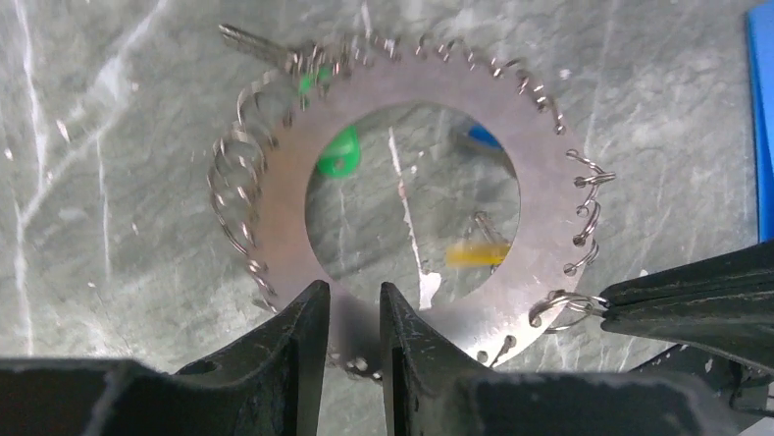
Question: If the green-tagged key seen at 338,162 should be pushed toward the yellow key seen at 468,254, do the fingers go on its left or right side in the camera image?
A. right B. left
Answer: B

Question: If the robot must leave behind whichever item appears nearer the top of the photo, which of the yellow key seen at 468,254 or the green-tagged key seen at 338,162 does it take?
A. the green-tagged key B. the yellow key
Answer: B

